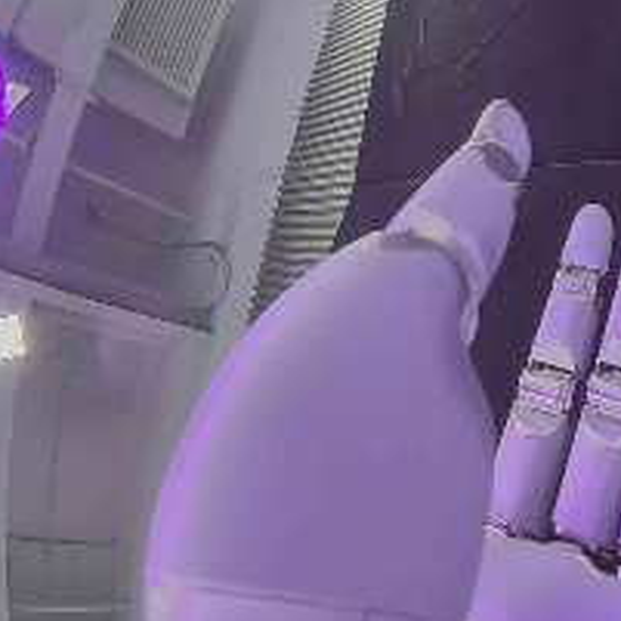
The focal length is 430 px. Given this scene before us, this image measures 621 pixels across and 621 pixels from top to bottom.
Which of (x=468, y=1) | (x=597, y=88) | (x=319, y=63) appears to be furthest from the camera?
(x=319, y=63)

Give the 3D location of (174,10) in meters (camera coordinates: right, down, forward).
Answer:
(-0.659, -1.003, 1.683)

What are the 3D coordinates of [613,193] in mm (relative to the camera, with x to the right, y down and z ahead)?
(483, -158, 548)

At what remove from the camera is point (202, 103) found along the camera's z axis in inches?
71.17

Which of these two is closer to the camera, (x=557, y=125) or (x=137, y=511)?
(x=557, y=125)

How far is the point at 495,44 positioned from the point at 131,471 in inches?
68.43

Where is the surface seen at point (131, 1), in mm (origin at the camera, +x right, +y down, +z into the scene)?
(-817, -977, 1569)

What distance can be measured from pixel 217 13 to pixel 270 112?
597 millimetres

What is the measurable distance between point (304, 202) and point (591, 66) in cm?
82.9

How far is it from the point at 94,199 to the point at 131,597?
124.6cm

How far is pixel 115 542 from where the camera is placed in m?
1.61

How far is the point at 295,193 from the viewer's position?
1290mm

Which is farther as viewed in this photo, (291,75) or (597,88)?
(291,75)

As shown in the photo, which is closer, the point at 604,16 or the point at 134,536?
the point at 604,16

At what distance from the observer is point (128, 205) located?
5.547ft

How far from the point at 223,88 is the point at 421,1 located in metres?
1.09

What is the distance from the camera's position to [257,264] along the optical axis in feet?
4.60

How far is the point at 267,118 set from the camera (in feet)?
5.21

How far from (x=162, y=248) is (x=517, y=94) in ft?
4.86

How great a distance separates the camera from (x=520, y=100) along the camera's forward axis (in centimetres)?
71.6

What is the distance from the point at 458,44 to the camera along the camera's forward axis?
2.850 feet

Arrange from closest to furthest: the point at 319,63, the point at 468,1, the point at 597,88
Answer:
the point at 597,88
the point at 468,1
the point at 319,63

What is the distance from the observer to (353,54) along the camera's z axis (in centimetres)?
120.7
